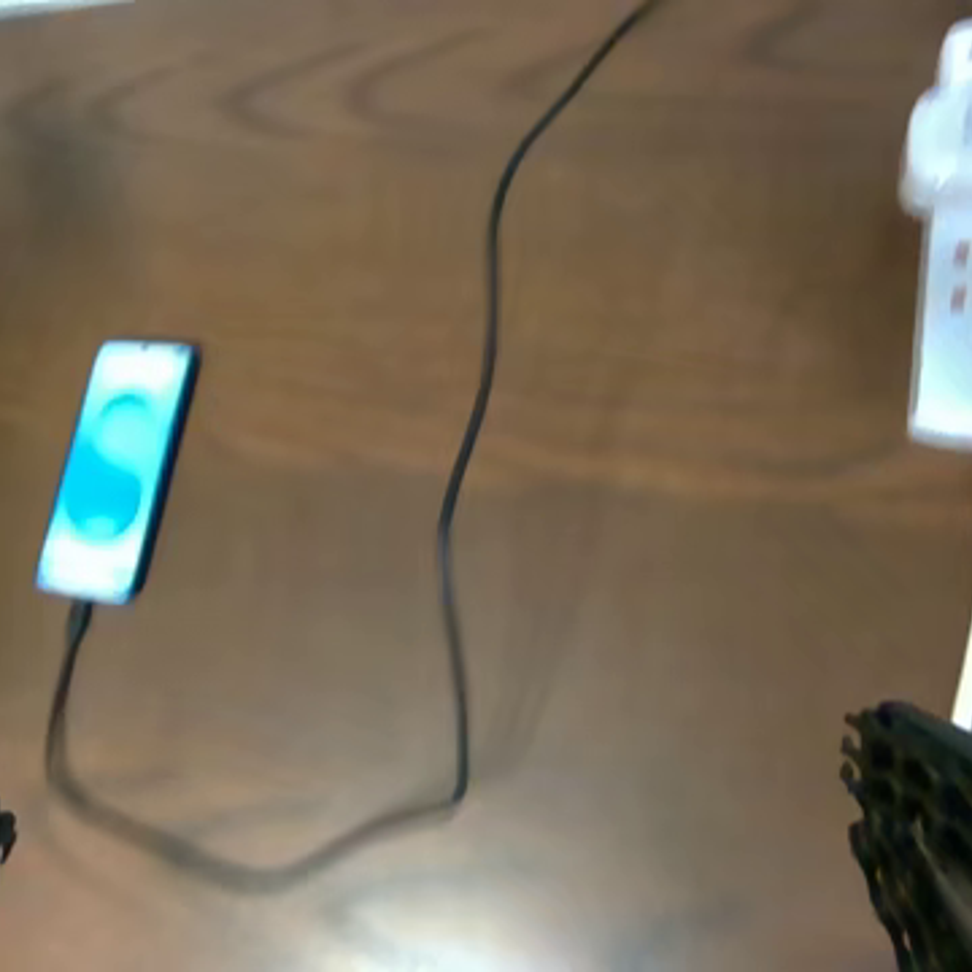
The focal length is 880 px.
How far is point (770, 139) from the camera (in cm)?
46.1
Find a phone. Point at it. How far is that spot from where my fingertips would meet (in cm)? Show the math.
Where the fingertips would meet: pixel (384, 804), depth ≈ 9.5 cm
Phone: pixel (103, 527), depth ≈ 52.5 cm
Ahead = object depth - fingertip depth = 52.5 - 9.5 = 43.0 cm
Right of the fingertips ≈ -16.9 cm
Down from the fingertips ≈ -0.7 cm
Total distance = √(ahead² + right² + down²) = √(43.0² + (-16.9)² + (-0.7)²) = 46.2 cm
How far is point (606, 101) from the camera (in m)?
0.499
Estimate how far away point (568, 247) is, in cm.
48.2
